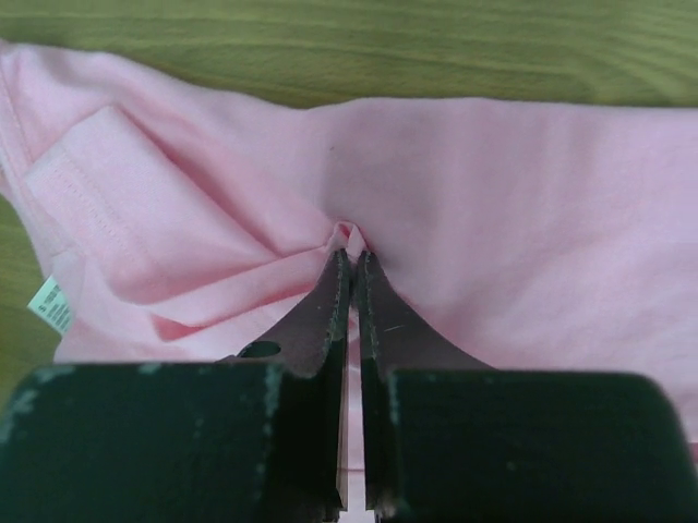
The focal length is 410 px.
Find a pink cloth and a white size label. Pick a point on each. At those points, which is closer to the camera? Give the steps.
Pink cloth: at (185, 209), depth ≈ 17.1 cm
White size label: at (49, 305), depth ≈ 19.4 cm
Depths: 17.1 < 19.4
Closer to the camera: pink cloth
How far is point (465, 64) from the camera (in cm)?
14.4
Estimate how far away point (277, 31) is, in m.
0.15
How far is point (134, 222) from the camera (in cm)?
17.6
